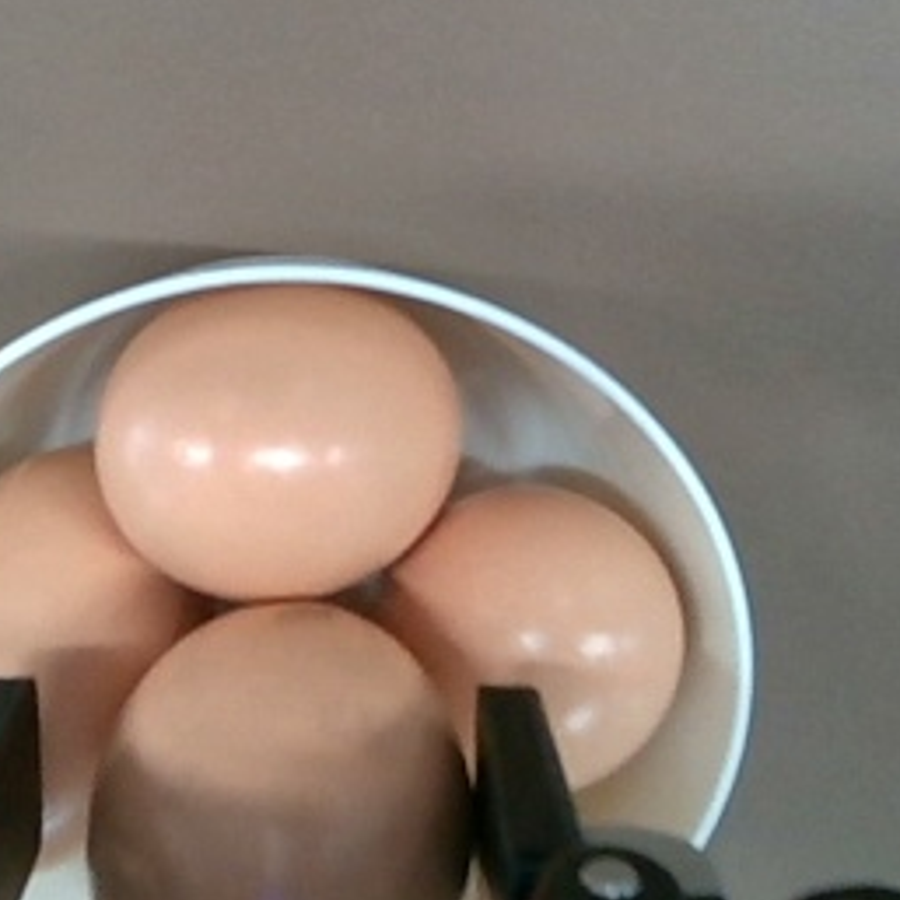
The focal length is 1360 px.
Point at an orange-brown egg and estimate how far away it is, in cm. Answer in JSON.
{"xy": [537, 590], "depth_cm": 17.0}
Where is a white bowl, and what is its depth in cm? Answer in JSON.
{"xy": [544, 411], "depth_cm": 19.4}
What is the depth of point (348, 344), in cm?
16.8
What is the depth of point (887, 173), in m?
0.198
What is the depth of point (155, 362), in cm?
16.4
